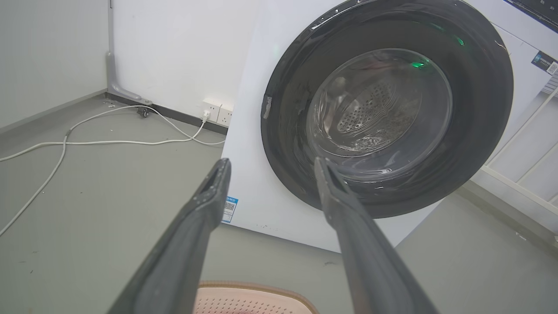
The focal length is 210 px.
point (119,282) z distance from camera	47.8cm
point (304,132) z distance from camera	47.9cm
point (65,63) z distance from camera	78.2cm
point (508,82) z distance from camera	35.6cm
point (44,126) z distance from camera	80.5cm
point (92,282) z distance from camera	46.1cm
distance point (65,63) to point (141,198)	62.6cm
